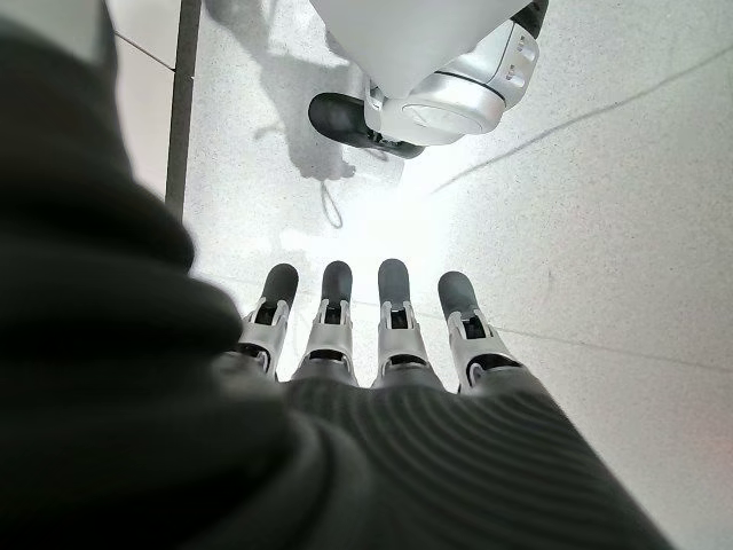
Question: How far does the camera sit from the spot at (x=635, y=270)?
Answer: Somewhere near 0.528 m.

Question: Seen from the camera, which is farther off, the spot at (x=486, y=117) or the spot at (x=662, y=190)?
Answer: The farther one is the spot at (x=662, y=190).

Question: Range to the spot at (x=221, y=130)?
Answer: The camera is 0.519 m from the spot at (x=221, y=130).

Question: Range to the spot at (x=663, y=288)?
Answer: Estimated at 0.529 m.

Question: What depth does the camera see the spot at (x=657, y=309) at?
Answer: Estimated at 0.535 m.

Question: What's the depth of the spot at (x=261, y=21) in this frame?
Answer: Roughly 0.489 m.

